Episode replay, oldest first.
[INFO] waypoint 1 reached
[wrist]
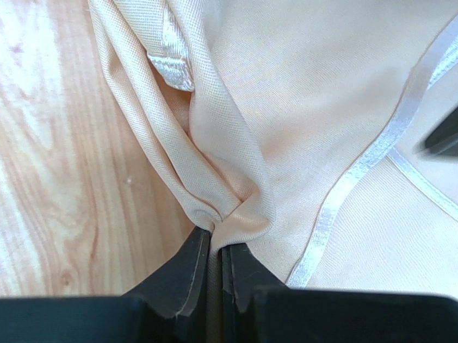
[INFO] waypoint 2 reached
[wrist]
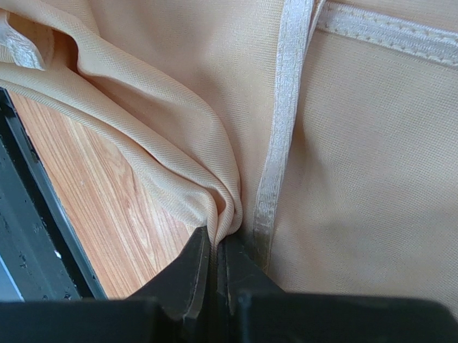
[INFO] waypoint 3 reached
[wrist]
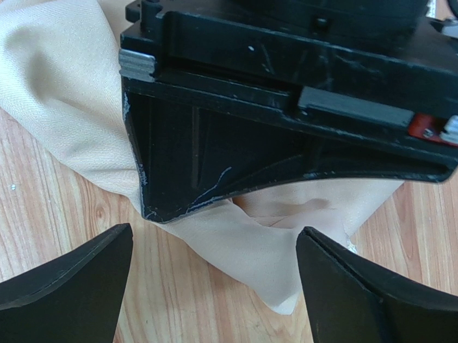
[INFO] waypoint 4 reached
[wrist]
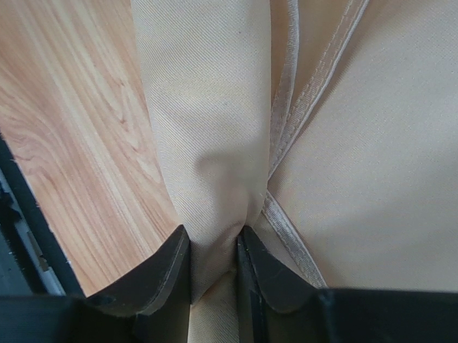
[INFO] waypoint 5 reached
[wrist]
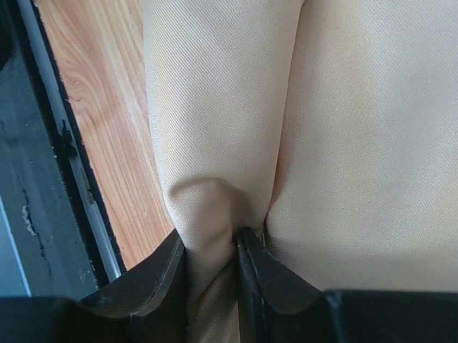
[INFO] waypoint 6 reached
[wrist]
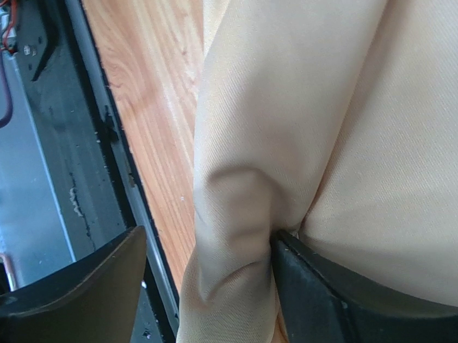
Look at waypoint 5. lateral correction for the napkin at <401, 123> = right
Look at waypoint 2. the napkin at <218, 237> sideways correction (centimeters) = right 0.2
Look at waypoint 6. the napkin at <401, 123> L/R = right
